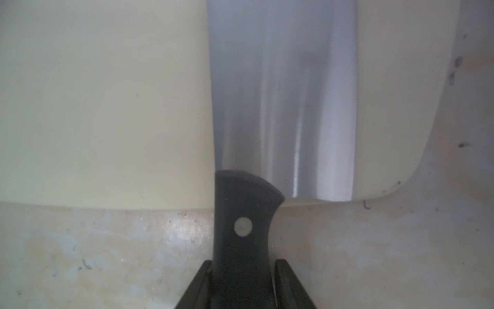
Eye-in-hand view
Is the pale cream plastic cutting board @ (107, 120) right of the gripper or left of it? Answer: left
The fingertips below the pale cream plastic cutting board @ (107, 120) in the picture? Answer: yes
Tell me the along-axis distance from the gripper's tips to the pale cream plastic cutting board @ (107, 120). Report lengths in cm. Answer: 2.7 centimeters
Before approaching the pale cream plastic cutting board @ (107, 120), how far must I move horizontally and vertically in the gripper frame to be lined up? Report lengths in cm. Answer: left by 7.3 centimeters and up by 6.4 centimeters
